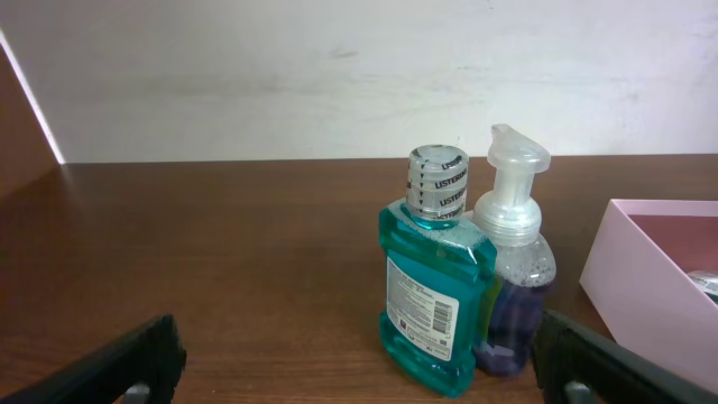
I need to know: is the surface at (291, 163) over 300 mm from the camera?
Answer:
Yes
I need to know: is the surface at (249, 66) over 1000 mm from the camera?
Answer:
No
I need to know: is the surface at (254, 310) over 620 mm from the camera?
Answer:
No
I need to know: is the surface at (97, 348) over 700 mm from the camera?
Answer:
No
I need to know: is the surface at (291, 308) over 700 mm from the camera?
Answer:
No
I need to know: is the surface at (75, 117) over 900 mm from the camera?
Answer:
No
